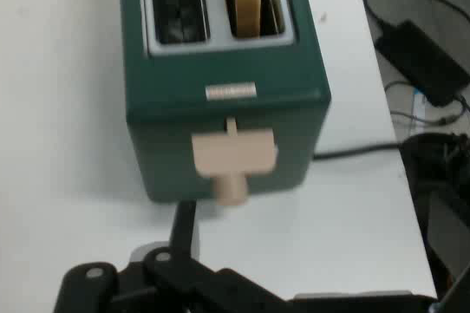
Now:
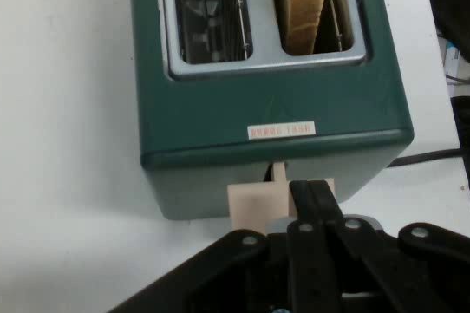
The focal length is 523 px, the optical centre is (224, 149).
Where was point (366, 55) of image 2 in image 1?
[294, 38]
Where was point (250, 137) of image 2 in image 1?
[207, 97]
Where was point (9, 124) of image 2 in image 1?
[20, 128]
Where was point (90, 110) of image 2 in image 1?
[88, 117]
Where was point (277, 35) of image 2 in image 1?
[228, 27]
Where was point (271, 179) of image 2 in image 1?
[225, 133]
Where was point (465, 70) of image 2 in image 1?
[431, 113]
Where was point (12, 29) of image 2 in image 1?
[24, 54]
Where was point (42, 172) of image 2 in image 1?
[46, 167]
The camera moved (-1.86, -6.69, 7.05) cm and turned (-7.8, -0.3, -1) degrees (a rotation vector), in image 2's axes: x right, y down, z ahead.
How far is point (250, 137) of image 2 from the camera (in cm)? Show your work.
Match in image 1: (207, 97)
Lens distortion: small
Corrected for the turn = (207, 97) rotated by (7.8, 0.3, 1) degrees = (211, 23)
Shift in y = 23 − 137 = -114 px
Pixels from centre = 23 − 149 = -126 px
Depth = (focal length × move down − pixels from centre × move ahead) ÷ shift = (523 × (-6.69) − (-126) × 7.05) ÷ (-114) = (-3498.87 − (-888.3)) ÷ (-114) = -2610.57 ÷ (-114) = 22.9 cm
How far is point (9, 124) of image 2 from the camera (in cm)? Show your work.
Match in image 1: (20, 128)
Lens distortion: small
Corrected for the turn = (20, 128) rotated by (7.8, 0.3, 1) degrees = (21, 52)
Shift in y = 52 − 124 = -72 px
Pixels from centre = 52 − 149 = -97 px
Depth = (focal length × move down − pixels from centre × move ahead) ÷ shift = (523 × (-6.69) − (-97) × 7.05) ÷ (-72) = (-3498.87 − (-683.85)) ÷ (-72) = -2815.02 ÷ (-72) = 39.1 cm
